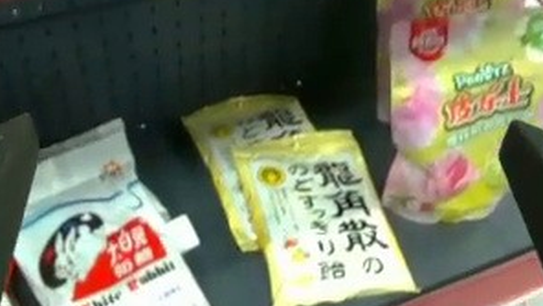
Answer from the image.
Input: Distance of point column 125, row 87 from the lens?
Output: Roughly 23.8 inches.
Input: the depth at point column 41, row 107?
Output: Point column 41, row 107 sits about 22.7 inches away.
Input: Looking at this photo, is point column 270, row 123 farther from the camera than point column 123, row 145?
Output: Yes
